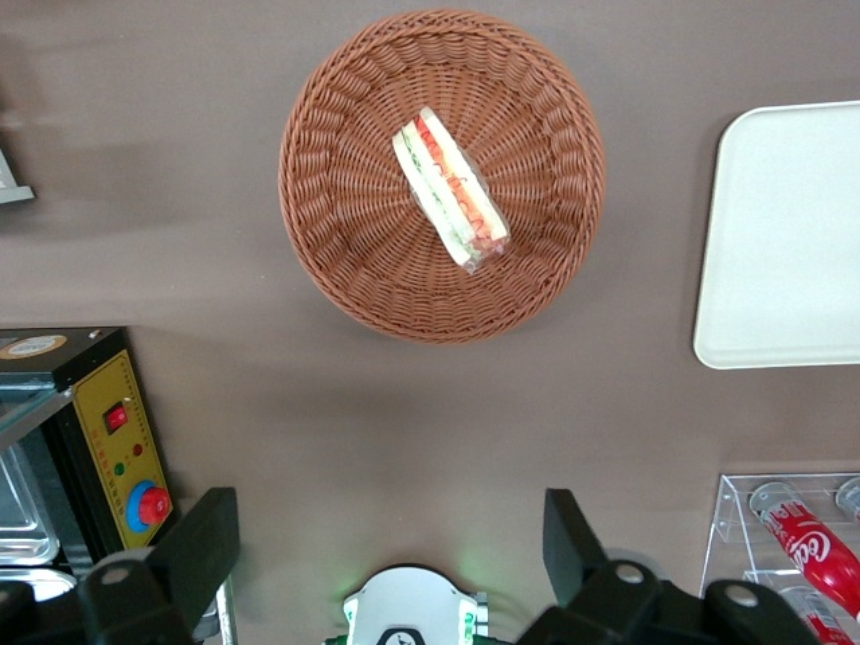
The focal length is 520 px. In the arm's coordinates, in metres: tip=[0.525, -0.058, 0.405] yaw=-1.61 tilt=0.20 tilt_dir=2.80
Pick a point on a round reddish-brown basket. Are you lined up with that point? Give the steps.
Round reddish-brown basket: at (503, 94)
Going straight down, the gripper lands at: (442, 246)
Error right in the image ≈ 0.056 m
Error up in the image ≈ 0.140 m
Image right, in the arm's axes = (cos(yaw), sin(yaw)) = (cos(-1.61), sin(-1.61)) = (-0.039, -0.999)
Image up, in the arm's axes = (-sin(yaw), cos(yaw)) = (0.999, -0.039)
Move = error right × image right + error up × image up = 0.056 × (-0.039, -0.999) + 0.140 × (0.999, -0.039) = (0.138, -0.061) m
Goal = tip + move = (0.525, -0.058) + (0.138, -0.061) = (0.663, -0.119) m
Length of the move = √(0.138² + (-0.061)²) = 0.151 m
Lined up (within 0.02 m)? 0.151 ≥ 0.02, so no
